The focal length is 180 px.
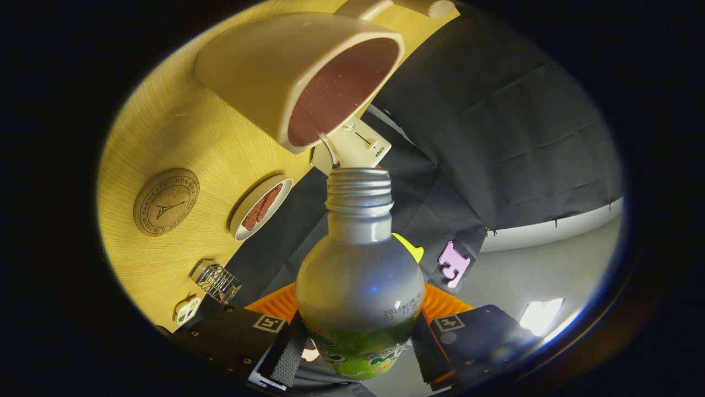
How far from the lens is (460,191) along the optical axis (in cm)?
99.4

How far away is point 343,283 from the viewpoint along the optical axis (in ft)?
0.221

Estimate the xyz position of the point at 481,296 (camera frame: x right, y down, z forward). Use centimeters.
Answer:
(133.2, 111.7, 134.5)

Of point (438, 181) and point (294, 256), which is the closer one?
point (294, 256)

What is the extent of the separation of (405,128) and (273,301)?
0.949m

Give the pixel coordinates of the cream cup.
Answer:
(308, 71)

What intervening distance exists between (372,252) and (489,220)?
4.581 feet

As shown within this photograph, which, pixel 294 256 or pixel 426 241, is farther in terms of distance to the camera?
pixel 426 241

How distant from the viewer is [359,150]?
1.259 ft

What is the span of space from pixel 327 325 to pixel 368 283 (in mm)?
33

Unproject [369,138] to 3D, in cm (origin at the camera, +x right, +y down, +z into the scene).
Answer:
(2.9, -18.1, 39.2)

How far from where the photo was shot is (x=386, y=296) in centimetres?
6.6

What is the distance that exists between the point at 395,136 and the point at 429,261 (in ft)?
2.554

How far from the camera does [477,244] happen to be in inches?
42.67

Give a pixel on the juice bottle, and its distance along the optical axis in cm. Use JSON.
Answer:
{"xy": [359, 275], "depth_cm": 6.8}

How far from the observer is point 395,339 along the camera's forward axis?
0.225 ft

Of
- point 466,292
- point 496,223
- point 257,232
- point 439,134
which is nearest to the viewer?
point 257,232

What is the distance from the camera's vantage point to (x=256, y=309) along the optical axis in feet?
0.241

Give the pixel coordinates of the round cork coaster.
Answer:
(166, 202)

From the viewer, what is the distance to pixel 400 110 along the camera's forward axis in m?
0.742

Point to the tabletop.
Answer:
(165, 127)
